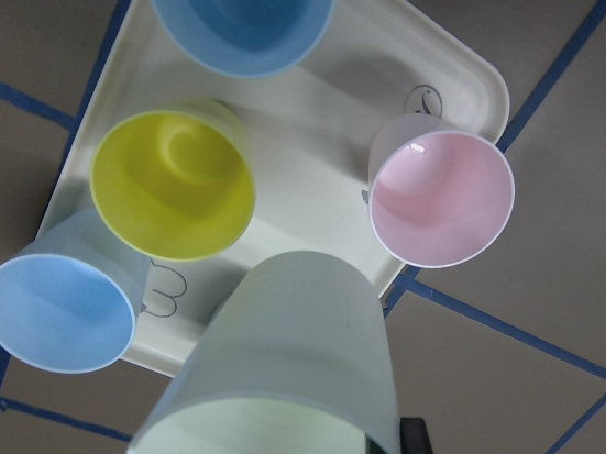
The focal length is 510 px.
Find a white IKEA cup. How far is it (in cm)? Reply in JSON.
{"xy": [272, 409], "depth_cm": 19.4}
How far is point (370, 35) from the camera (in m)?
0.291
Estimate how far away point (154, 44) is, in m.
0.281
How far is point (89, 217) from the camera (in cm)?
28.7
